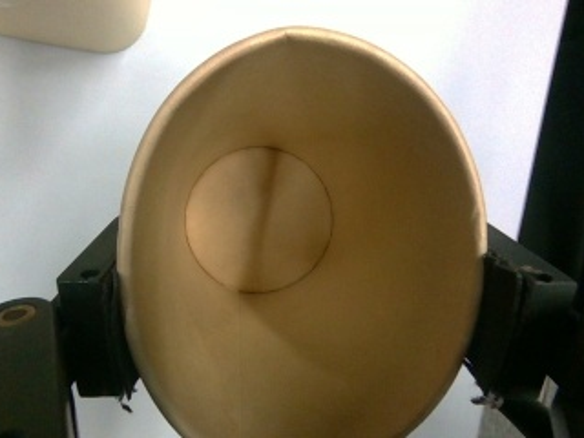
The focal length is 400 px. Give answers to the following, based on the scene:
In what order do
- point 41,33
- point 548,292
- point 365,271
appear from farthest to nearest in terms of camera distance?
1. point 41,33
2. point 365,271
3. point 548,292

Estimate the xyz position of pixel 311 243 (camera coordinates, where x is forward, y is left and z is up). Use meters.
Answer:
(0.139, -0.006, -0.009)

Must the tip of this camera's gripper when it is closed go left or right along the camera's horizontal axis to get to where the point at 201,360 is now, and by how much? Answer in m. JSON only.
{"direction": "left", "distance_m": 0.019}

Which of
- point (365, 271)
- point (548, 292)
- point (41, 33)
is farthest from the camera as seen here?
point (41, 33)

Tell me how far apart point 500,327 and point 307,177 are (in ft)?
0.25

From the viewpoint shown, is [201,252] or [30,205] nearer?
[201,252]

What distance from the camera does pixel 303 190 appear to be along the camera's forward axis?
0.445 feet

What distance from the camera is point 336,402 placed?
84mm

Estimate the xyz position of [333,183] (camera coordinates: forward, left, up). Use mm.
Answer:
(122, -12, 11)

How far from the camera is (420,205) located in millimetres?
85

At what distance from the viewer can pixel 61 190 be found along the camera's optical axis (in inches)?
8.83

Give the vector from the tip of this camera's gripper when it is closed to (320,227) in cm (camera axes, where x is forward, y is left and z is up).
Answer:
(2.4, -1.0, 0.5)

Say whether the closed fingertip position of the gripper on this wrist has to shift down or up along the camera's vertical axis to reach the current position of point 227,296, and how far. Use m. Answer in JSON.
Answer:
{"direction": "down", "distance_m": 0.019}

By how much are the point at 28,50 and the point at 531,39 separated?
0.32 m

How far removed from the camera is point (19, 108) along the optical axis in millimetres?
217

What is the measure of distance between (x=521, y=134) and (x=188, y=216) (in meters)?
0.25

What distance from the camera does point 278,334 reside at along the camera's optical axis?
111 mm

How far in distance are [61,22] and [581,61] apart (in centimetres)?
32.8

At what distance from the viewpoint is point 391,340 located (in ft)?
0.29

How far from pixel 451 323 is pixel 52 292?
229mm

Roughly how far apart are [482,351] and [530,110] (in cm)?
26.5

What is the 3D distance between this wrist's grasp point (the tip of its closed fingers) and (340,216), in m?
0.02

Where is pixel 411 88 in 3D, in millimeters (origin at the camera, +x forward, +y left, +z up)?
(70, -20, 22)

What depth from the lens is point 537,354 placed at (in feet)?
0.24

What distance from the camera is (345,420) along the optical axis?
0.262 feet

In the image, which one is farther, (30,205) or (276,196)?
(30,205)
